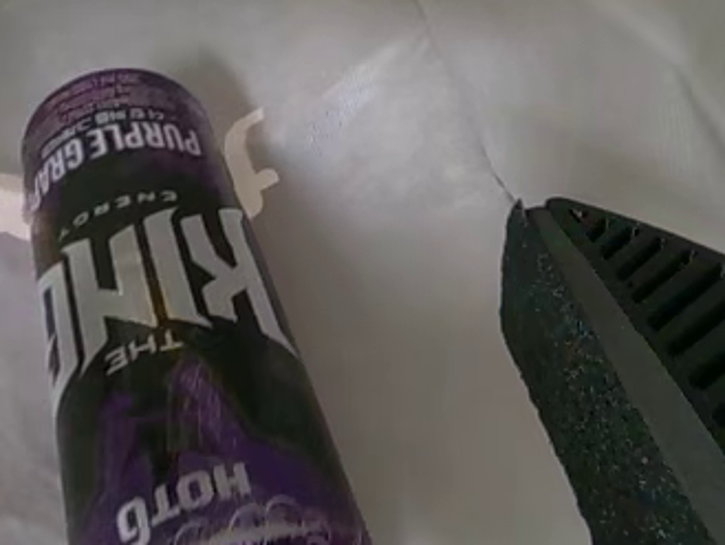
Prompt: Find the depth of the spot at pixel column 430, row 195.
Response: Around 30.4 centimetres.

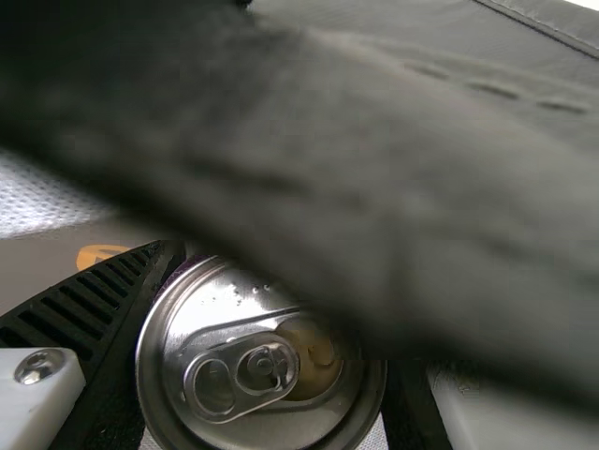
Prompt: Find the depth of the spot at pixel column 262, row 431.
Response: Around 7.9 centimetres.

